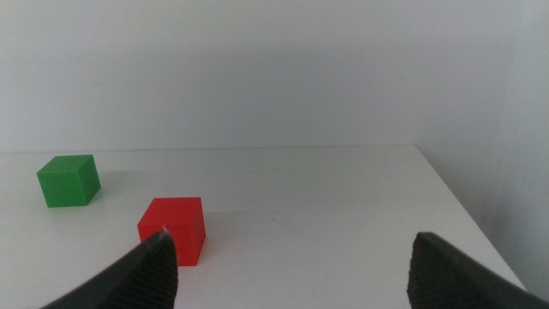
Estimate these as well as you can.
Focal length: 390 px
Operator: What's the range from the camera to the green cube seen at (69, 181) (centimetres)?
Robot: 49.5 centimeters or so.
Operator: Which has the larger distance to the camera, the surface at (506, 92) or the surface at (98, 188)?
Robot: the surface at (506, 92)
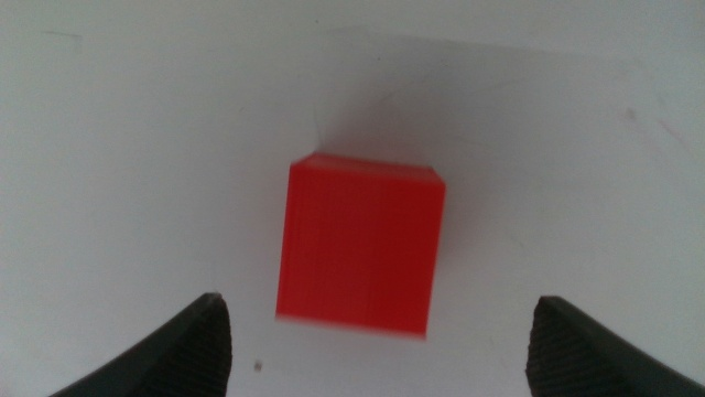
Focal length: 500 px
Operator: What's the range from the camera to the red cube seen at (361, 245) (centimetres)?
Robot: 16.3 centimeters or so.
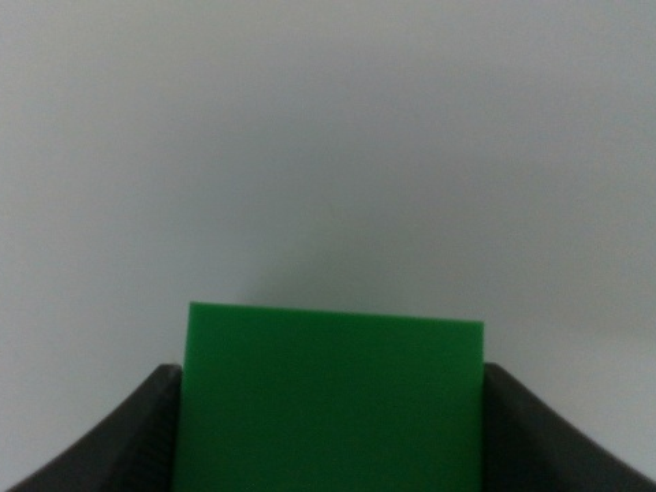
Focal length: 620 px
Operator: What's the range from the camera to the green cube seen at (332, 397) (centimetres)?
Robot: 10.2 centimeters or so.
